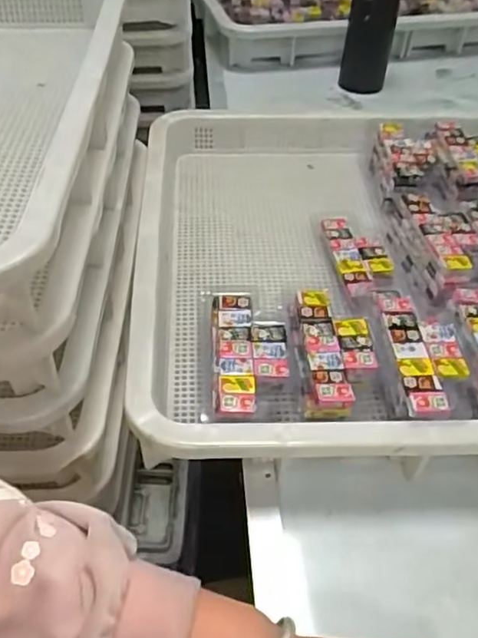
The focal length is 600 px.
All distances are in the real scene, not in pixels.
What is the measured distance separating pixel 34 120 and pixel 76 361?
216 mm

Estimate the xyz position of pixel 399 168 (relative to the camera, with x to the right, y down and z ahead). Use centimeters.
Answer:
(17.4, -16.3, 65.9)

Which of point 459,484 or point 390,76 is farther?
point 390,76

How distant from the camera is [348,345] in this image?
0.470 metres

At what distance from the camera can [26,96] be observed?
1.777ft

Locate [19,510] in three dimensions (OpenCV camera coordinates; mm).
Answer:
(-116, 101, 309)

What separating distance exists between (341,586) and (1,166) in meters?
0.394

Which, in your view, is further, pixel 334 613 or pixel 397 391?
pixel 397 391

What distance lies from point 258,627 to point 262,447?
11.4 cm

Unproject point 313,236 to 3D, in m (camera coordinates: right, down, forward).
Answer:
(0.077, -0.086, 0.628)

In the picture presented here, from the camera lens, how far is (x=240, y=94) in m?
1.007

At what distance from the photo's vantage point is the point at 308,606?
1.292 ft

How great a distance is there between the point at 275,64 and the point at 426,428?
2.602 ft

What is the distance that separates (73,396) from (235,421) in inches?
4.48

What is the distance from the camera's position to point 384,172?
684 millimetres

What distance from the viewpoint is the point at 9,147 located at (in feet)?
1.546

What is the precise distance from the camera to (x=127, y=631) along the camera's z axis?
301 millimetres

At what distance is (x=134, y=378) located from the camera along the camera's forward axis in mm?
436

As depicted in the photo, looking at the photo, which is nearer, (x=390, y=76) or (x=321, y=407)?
(x=321, y=407)

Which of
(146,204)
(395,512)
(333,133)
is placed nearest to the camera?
(395,512)

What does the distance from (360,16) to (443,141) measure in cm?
30.1

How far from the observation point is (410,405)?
43.0 cm

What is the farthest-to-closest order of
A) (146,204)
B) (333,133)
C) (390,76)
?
(390,76)
(333,133)
(146,204)
